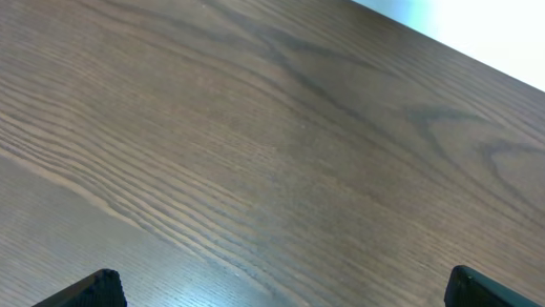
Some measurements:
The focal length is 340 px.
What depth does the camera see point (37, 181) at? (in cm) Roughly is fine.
The camera is 38 centimeters from point (37, 181).

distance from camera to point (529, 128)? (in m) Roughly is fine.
Roughly 0.40 meters from the viewpoint.

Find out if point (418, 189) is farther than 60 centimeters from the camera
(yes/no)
no

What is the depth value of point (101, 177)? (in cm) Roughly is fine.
It's 38 centimeters away.

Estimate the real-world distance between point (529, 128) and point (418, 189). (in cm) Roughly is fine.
About 16 centimeters.

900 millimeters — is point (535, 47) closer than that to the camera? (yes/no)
yes

